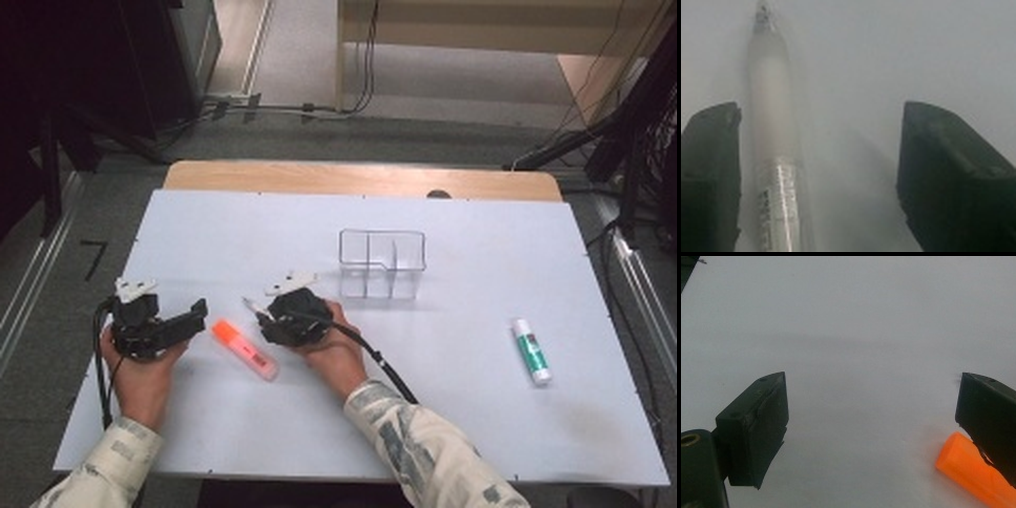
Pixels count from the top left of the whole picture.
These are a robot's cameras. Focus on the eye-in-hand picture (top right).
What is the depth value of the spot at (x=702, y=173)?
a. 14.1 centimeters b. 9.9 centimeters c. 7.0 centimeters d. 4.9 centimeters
c.

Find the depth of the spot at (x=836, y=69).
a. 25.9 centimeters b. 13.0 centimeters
b.

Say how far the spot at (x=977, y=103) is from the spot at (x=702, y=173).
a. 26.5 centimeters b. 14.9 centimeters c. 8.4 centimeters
c.

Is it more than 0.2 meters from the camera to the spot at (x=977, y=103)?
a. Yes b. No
b.

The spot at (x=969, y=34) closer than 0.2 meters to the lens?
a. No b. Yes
b.

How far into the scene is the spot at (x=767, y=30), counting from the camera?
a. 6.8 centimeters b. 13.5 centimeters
b.

